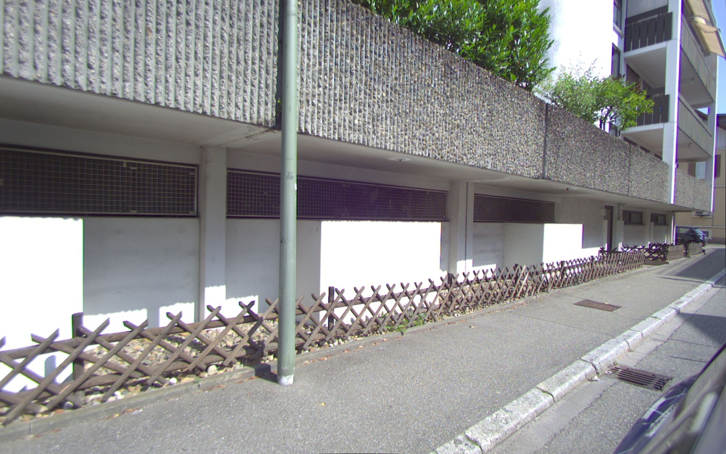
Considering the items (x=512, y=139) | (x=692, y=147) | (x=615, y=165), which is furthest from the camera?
(x=692, y=147)

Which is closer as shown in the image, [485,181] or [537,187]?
[485,181]

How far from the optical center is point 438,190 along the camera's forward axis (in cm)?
757

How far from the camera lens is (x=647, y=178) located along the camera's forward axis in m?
10.9

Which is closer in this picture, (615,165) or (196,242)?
(196,242)

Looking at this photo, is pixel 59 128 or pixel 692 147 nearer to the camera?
pixel 59 128

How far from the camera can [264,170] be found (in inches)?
206

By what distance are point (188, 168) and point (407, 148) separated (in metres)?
2.58

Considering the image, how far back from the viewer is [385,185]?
21.5ft

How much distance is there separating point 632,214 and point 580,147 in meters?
11.7

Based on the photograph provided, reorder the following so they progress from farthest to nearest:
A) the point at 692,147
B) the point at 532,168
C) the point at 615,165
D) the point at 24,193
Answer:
the point at 692,147 > the point at 615,165 > the point at 532,168 > the point at 24,193

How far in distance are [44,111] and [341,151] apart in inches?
111

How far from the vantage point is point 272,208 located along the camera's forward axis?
5.16 m

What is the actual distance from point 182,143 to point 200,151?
209 millimetres

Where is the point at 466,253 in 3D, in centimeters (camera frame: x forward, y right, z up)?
(770, 221, -60)

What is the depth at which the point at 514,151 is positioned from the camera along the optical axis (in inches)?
229

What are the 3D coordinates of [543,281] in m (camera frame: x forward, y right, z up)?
(7.25, 3.57, -1.09)

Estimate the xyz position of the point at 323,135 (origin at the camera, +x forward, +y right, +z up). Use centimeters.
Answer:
(352, -33, 79)

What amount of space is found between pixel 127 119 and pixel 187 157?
1098mm

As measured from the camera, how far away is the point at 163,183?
4.29 metres

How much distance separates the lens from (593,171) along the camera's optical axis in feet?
26.2

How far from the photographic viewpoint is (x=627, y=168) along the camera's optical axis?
9516 millimetres

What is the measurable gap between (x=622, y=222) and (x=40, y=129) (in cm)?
1679
